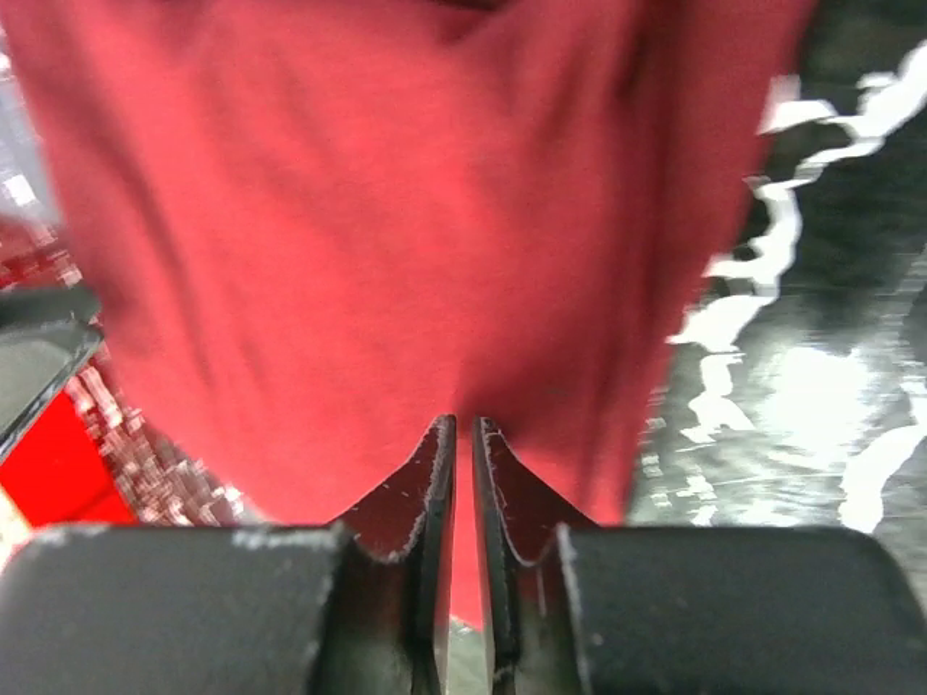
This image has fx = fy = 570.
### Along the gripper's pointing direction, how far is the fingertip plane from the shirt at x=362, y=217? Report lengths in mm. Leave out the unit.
52

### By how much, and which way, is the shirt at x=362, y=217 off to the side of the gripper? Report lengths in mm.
left: 28

